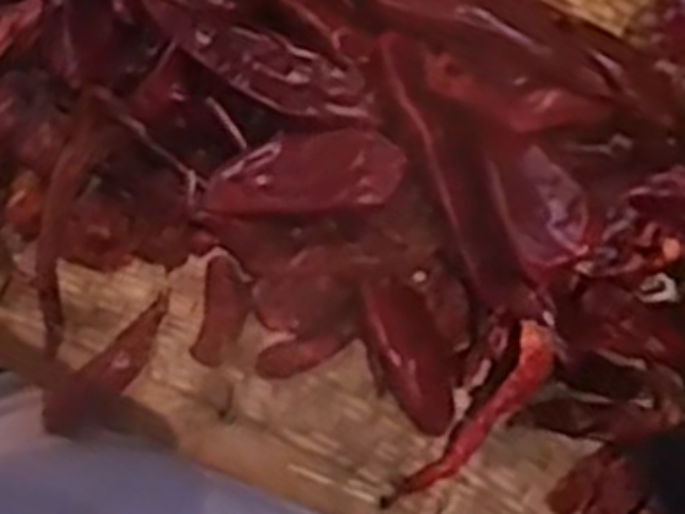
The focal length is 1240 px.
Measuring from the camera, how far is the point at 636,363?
0.472 m

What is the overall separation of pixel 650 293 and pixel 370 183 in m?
0.119

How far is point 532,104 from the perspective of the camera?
0.453 m

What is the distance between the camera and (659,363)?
463 mm

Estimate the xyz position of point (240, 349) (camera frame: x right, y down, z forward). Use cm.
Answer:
(-3.7, 3.3, 44.2)

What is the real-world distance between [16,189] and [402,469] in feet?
0.562

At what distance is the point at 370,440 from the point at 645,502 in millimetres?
95

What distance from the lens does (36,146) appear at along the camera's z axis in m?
0.437

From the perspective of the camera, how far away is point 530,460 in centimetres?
45.1

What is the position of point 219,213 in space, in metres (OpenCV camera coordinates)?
(-0.044, -0.015, 0.439)

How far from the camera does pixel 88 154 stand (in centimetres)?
43.6

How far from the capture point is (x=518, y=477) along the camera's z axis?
44.8 cm

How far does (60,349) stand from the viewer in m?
0.430

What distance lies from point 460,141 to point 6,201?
0.541 ft

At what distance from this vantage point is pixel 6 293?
43.3cm

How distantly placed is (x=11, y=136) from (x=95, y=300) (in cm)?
6.6

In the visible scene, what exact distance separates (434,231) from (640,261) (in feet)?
0.257

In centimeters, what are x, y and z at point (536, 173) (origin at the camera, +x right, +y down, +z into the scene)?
(6.8, -3.0, 44.2)
